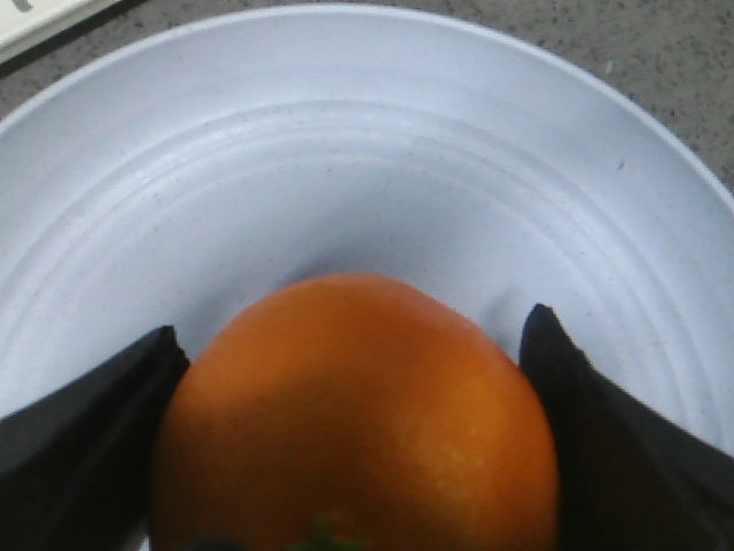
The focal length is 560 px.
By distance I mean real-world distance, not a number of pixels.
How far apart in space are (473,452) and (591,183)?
9.9 centimetres

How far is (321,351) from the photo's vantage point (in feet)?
0.280

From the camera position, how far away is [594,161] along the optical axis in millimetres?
151

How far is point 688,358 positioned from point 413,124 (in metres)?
0.095

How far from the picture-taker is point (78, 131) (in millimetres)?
143

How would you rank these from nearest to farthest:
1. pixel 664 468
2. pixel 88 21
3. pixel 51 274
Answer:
pixel 664 468 → pixel 51 274 → pixel 88 21

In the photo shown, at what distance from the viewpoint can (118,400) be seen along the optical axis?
85 millimetres

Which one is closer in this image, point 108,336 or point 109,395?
point 109,395

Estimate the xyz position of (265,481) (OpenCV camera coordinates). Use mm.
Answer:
(-14, 31, 75)

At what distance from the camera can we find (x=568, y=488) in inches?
3.69

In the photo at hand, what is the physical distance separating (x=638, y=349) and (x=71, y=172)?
15.5 centimetres

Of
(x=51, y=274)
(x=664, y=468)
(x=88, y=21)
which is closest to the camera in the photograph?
(x=664, y=468)

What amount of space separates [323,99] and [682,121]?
114 millimetres

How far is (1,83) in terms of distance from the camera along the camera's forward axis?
172 millimetres

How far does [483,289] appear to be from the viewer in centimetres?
15.8

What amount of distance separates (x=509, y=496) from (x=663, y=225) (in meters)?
0.097

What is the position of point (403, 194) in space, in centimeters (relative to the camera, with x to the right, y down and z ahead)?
(1.0, -1.6, 16.2)

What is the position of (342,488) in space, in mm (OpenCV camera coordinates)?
(-3, 31, 74)

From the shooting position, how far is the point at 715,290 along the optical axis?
0.462ft

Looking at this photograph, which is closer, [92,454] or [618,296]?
[92,454]

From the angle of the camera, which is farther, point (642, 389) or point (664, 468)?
point (642, 389)

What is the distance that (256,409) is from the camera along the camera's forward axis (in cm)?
8.1
